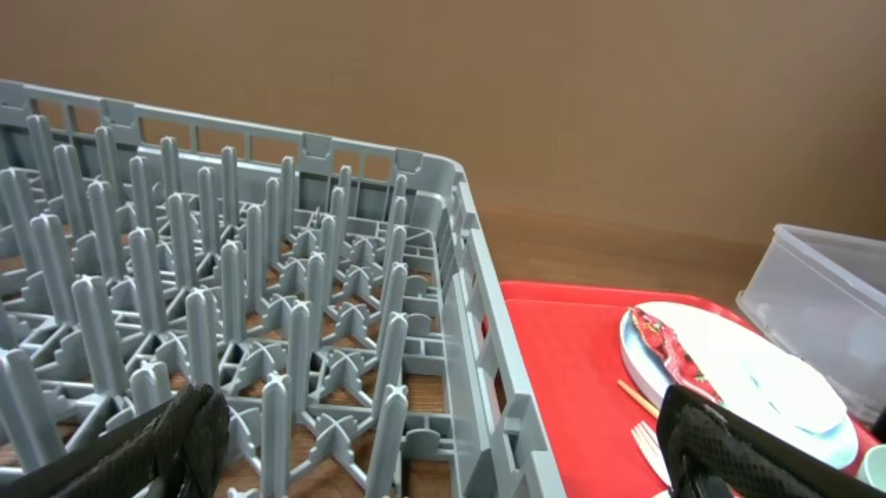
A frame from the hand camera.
Right or left: which way to slide the gripper toward the red tray at x=564, y=316?
Right
How far are the tips of the gripper jaws from the grey rack at x=103, y=311? Answer in centimeters. Say it as you would aloud.
Twenty-two centimetres
